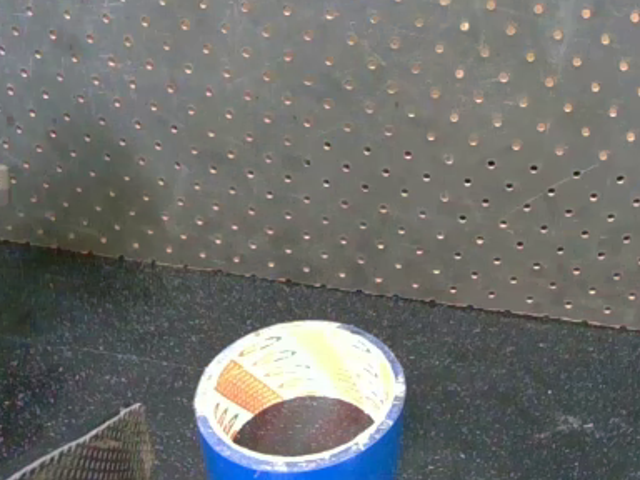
- Euclidean the blue tape roll located at column 302, row 425–the spot at column 72, row 427 (mm): 114
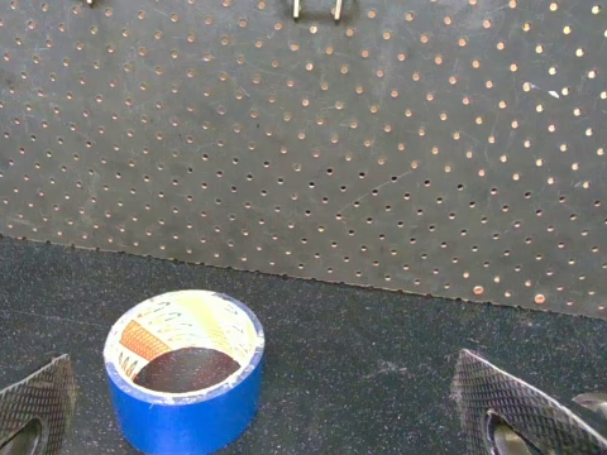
- Euclidean the spot at column 143, row 245–the blue tape roll located at column 183, row 372 (mm): 150
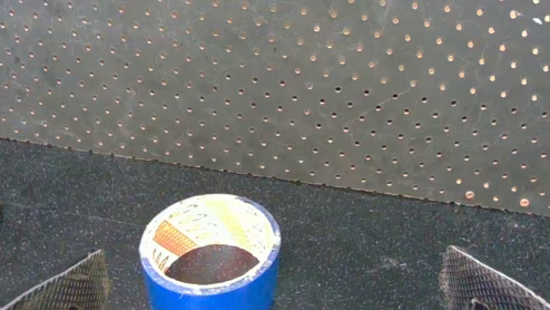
- Euclidean the tape roll located at column 213, row 267–the spot at column 482, row 211 (mm): 259
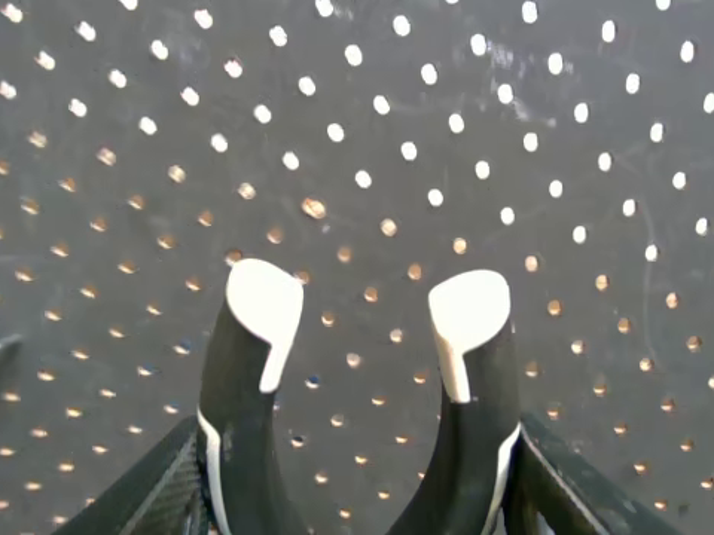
- Euclidean the spot at column 295, row 268–the spot at column 390, row 342 (mm): 45
